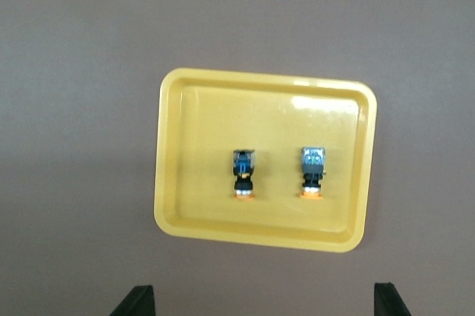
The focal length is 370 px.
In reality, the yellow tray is 33.1cm wide.
